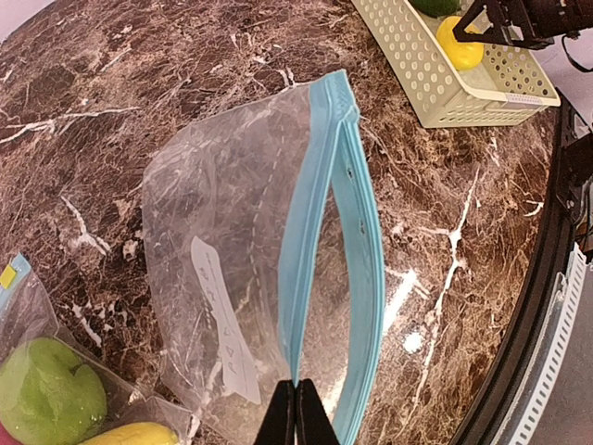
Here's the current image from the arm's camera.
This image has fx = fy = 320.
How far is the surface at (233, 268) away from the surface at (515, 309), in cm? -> 29.5
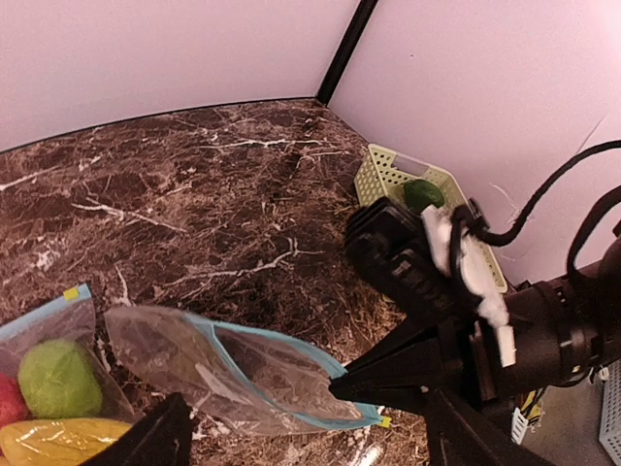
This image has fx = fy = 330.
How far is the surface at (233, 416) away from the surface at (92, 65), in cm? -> 54.9
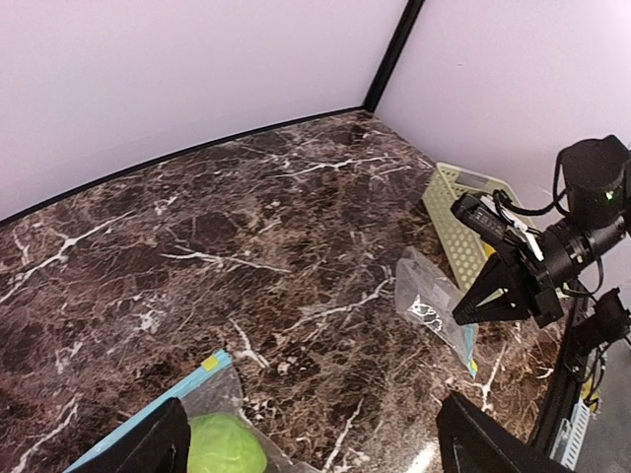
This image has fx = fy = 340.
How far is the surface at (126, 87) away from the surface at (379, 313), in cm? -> 47.7
